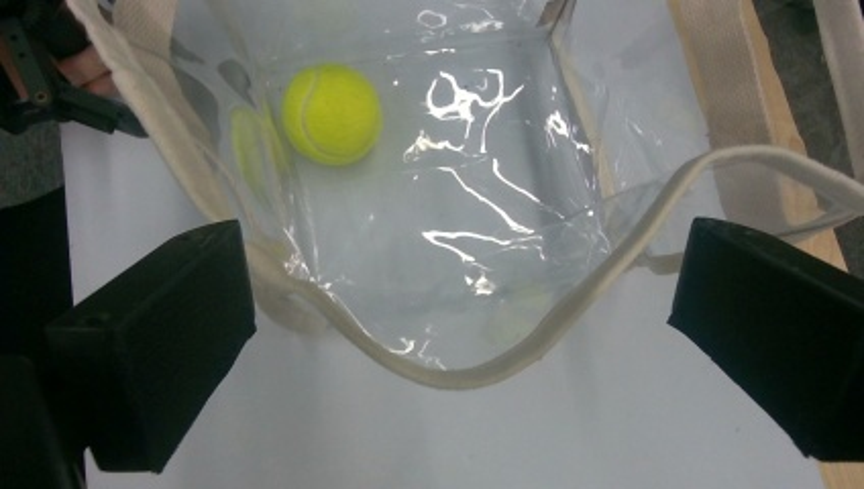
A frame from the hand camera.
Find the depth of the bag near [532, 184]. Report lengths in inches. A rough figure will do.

14 inches

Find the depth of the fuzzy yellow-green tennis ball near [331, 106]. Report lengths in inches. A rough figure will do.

11 inches

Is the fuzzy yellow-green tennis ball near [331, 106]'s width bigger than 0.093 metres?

no

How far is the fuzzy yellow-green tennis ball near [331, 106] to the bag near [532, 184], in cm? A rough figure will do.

16 centimetres

